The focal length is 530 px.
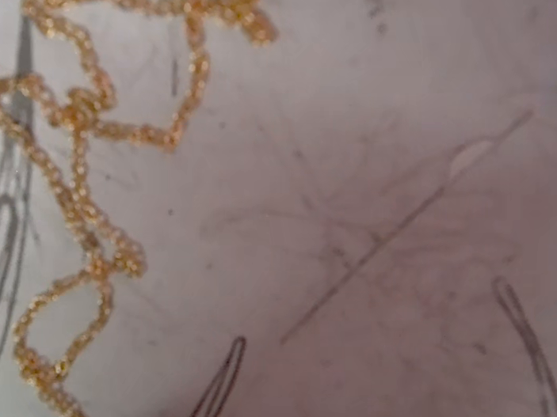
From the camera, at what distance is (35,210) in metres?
0.070

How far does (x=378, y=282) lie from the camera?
0.271 feet

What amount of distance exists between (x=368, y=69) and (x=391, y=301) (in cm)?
3.2

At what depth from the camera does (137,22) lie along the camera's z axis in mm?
63

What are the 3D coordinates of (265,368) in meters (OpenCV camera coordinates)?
(-0.003, 0.023, 0.086)

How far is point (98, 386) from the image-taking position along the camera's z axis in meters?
0.083

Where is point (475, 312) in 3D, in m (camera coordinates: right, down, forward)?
(0.027, 0.014, 0.087)

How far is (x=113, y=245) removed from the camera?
7.4cm

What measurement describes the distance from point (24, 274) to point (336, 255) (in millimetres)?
46

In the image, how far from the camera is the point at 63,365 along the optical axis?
0.081 meters

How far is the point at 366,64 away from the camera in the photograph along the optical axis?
0.070 metres

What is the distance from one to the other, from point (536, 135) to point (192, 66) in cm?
4.4

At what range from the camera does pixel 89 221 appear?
0.236 feet

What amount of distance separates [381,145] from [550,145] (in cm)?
2.1

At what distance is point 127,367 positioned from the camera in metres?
0.083

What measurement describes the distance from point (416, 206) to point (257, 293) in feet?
0.080

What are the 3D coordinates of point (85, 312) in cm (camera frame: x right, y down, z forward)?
(-3.0, 1.5, 7.8)

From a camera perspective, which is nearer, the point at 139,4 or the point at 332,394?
the point at 139,4

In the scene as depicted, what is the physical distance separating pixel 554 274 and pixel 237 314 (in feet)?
0.146
